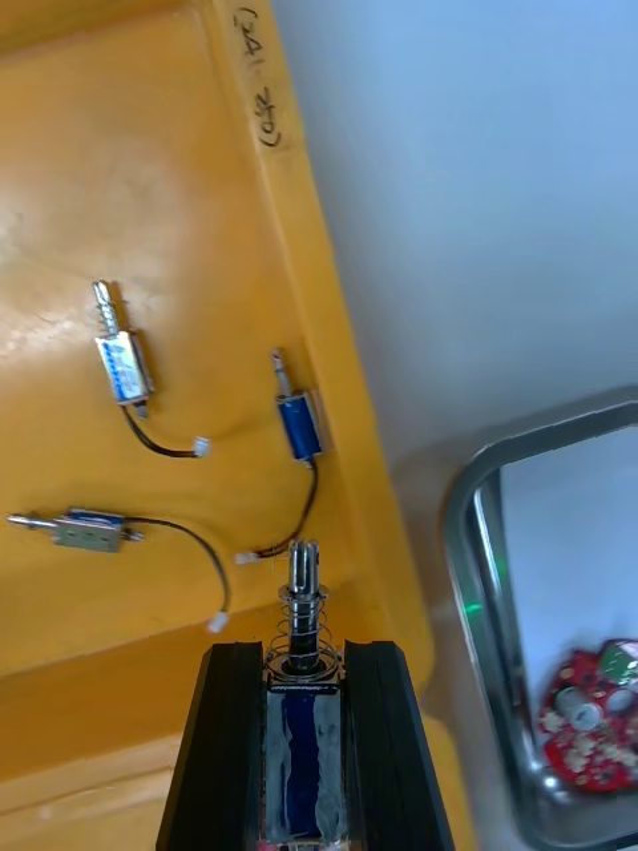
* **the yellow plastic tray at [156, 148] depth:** 21.7 cm
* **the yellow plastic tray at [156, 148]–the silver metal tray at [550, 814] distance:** 40.6 cm
